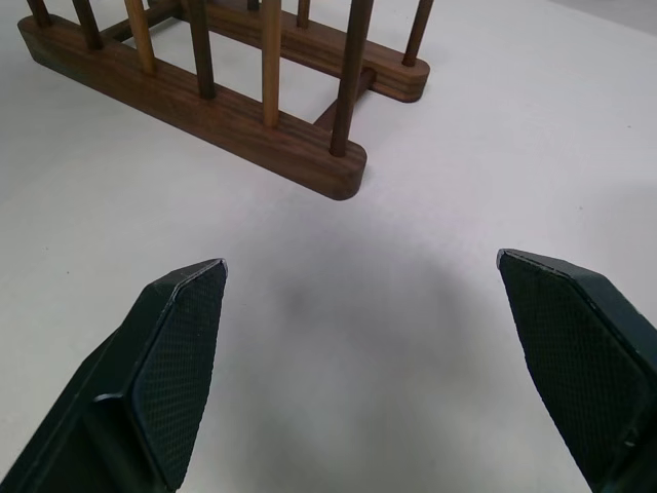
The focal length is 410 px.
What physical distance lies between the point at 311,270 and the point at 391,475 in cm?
7.8

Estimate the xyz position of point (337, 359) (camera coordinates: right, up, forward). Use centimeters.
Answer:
(0.5, -4.0, 14.3)

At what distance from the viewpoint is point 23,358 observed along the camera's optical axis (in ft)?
0.433

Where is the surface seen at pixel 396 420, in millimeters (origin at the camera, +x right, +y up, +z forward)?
(24, -57, 133)

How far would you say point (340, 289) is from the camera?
162mm

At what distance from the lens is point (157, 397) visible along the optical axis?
6.4 cm

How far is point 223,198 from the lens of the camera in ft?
0.610

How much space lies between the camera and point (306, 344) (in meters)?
0.145

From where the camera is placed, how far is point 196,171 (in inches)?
7.66

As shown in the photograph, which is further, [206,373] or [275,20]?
[275,20]

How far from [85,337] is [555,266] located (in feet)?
0.471

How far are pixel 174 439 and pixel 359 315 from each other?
0.313 feet

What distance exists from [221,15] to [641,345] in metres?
0.292

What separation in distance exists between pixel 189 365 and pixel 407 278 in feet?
0.361

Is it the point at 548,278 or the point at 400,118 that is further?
the point at 400,118

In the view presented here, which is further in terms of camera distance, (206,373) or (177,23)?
(177,23)

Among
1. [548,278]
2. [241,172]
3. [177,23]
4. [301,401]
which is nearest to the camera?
[548,278]

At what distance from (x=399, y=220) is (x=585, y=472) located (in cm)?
13.0

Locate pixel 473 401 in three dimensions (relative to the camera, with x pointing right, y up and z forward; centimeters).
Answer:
(5.1, -5.2, 13.6)

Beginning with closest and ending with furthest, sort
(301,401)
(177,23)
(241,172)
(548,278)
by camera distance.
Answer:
(548,278) → (301,401) → (241,172) → (177,23)

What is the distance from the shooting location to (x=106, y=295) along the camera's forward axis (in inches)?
5.86

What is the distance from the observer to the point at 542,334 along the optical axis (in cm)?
8.3

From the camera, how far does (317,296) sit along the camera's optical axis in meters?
0.158
